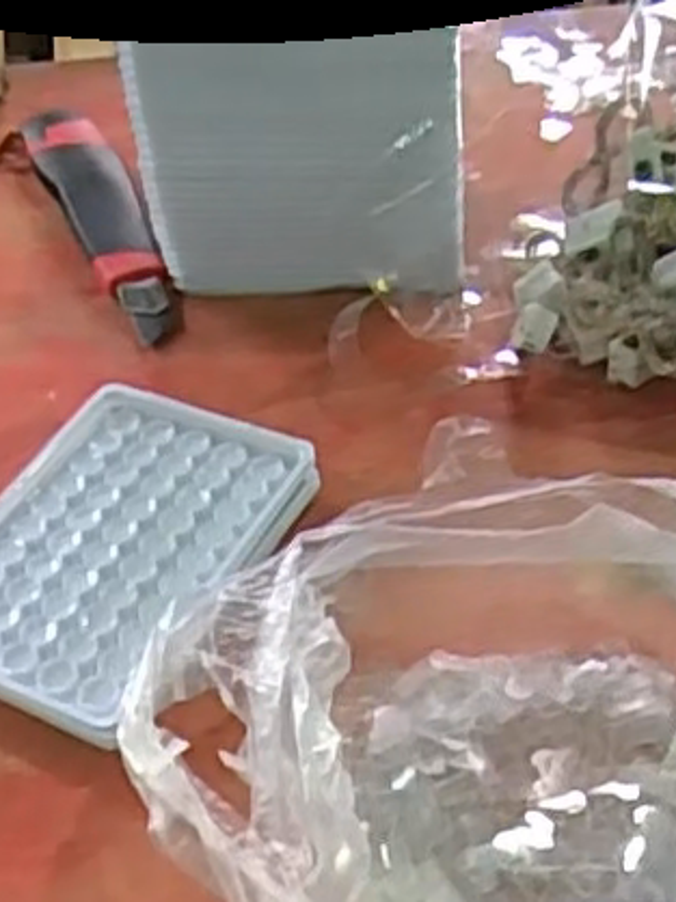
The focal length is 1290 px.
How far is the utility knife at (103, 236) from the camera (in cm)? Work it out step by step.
Opposite edges: (44, 111), (176, 332)
Real span across the line of sight ≈ 12.1 cm
Span in the image = √((176 - 44)² + (332 - 111)²) = 257 px
Depth = focal length · real span / span in the image = 1290 · 12.1 / 257 = 60.7 cm
